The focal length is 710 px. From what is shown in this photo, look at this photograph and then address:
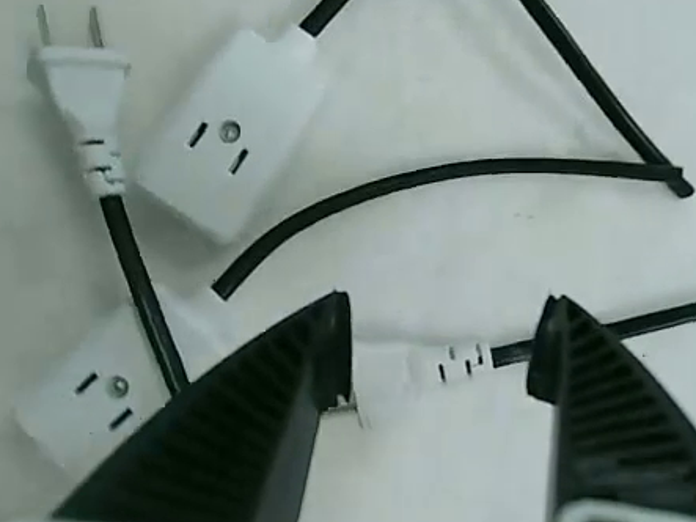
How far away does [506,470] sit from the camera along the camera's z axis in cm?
18.9

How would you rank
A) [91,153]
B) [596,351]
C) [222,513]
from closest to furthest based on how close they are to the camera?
[222,513], [596,351], [91,153]

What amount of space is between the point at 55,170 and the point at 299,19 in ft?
0.250

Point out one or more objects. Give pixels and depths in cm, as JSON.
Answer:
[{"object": "white two-prong plug", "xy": [431, 365], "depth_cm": 18.9}, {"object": "outlet socket", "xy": [231, 129], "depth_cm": 17.8}]

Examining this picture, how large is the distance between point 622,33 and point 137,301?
14.5cm

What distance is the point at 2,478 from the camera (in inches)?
7.72

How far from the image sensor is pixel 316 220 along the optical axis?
190 mm

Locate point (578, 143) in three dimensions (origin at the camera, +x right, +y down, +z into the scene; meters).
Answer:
(0.062, -0.032, 0.187)

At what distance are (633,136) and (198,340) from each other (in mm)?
125

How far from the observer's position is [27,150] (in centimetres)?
19.5

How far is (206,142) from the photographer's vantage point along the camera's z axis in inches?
7.00

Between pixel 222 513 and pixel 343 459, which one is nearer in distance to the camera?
pixel 222 513

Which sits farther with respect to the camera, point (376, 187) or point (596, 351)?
point (376, 187)

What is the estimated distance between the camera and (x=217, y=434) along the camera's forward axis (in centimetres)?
9.9

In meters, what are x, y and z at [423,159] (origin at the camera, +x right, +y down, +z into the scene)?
(0.020, -0.027, 0.189)

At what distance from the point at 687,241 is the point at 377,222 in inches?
3.30

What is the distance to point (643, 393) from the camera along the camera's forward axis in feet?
0.330

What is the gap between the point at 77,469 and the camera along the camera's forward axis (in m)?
0.183
